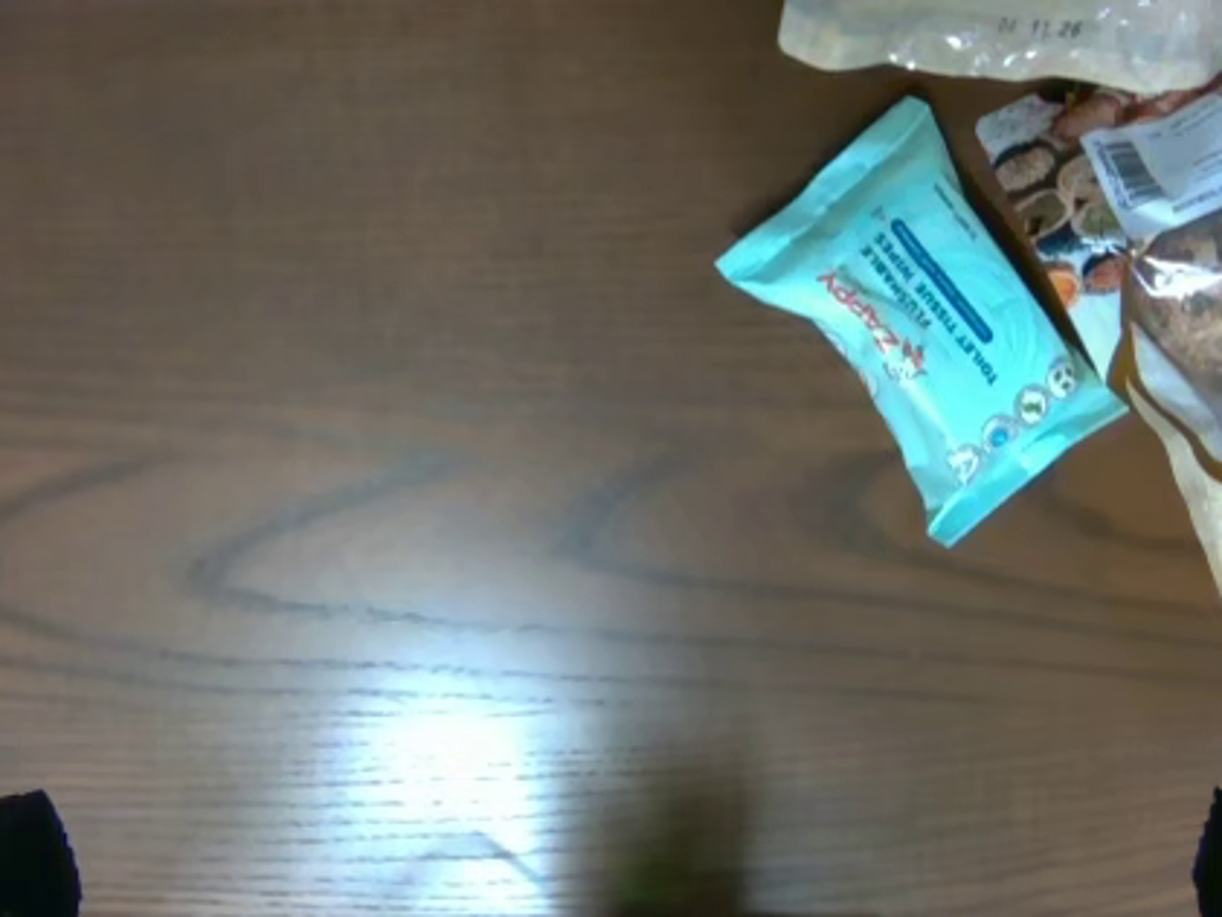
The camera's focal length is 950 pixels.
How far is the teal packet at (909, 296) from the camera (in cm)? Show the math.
Real span ≈ 12.2 cm
Opposite edges: (816, 180), (1045, 465)
Apparent span = sqrt((1045 - 816)^2 + (465 - 180)^2) = 366 px
Depth = focal length * real span / apparent span = 950 * 12.2 / 366 = 31.7 cm
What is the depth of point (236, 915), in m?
0.38
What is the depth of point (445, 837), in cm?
36.9
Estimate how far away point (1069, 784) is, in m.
0.36
